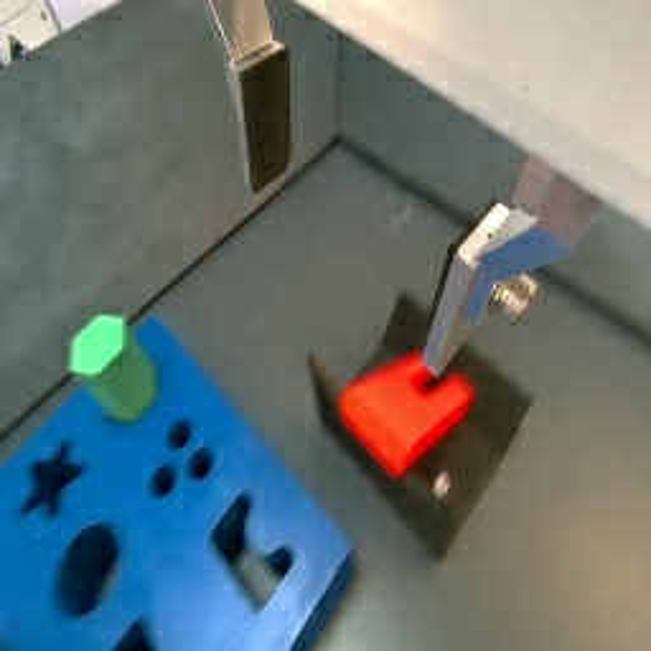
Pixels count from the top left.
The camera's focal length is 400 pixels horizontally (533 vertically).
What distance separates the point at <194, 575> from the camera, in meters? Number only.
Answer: 0.243
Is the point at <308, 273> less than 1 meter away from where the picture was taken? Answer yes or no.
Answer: yes
